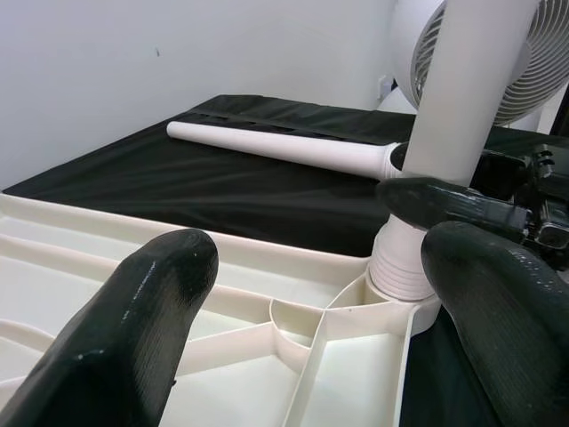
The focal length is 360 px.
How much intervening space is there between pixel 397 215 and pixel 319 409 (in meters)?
0.120

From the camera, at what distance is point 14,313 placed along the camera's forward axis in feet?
0.945

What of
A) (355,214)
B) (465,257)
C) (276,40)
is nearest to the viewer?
(465,257)

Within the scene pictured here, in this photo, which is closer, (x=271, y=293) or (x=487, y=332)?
(x=487, y=332)

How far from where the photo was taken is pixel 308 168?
463 millimetres

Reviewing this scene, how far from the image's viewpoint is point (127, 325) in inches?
2.40

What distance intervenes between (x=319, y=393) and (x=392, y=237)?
0.342ft

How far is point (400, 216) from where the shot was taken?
206mm

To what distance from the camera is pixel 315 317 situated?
247 mm

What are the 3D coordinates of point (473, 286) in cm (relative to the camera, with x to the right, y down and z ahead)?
(4.1, 1.7, 8.0)

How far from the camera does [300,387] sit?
0.210 meters

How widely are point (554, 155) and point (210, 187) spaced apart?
1.152ft

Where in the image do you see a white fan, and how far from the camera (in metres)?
[512,52], 0.167 metres

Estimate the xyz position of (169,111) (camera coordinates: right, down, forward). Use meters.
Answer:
(-0.207, -0.172, 0.637)

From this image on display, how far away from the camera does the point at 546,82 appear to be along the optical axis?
15.19 inches

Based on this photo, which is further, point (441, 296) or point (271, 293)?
point (271, 293)

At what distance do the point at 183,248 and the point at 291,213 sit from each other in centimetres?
30.3

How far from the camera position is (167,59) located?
0.613 m
